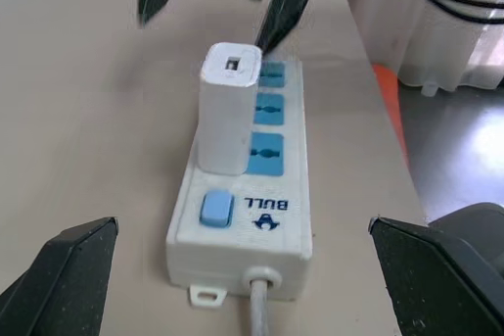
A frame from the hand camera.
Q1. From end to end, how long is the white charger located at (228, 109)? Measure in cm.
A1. ~5.7 centimetres

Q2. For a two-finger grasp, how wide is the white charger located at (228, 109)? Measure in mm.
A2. ~22 millimetres

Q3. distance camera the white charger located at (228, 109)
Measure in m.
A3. ~0.154 metres

